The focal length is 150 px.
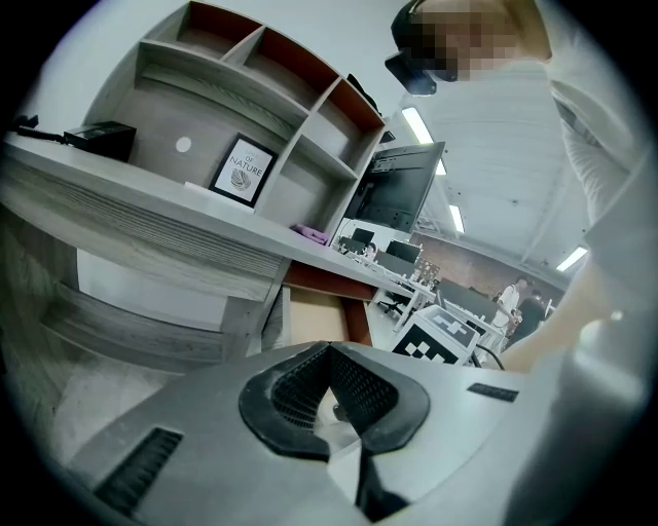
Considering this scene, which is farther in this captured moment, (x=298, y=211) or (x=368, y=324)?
(x=298, y=211)

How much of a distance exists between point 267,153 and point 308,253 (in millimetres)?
494

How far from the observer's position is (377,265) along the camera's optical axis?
264.8 cm

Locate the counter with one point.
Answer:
[144, 211]

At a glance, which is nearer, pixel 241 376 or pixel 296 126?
pixel 241 376

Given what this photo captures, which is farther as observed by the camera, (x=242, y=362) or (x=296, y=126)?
(x=296, y=126)

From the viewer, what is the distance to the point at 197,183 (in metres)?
0.368

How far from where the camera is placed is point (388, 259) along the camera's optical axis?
2.562 metres

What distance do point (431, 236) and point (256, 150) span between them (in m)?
5.610

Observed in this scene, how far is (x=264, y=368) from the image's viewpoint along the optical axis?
0.070m

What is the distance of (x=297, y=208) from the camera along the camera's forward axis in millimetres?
573

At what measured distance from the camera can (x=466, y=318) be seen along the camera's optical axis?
1.415m

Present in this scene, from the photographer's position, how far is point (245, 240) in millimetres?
117

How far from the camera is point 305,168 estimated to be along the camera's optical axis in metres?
0.533

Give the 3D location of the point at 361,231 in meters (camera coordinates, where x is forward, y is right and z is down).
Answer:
(3.381, 0.778, -0.682)

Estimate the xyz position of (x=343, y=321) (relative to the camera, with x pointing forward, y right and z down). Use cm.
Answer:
(33.1, 3.8, 13.2)

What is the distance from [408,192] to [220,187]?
0.997 meters

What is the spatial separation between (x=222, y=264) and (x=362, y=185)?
4.225 feet
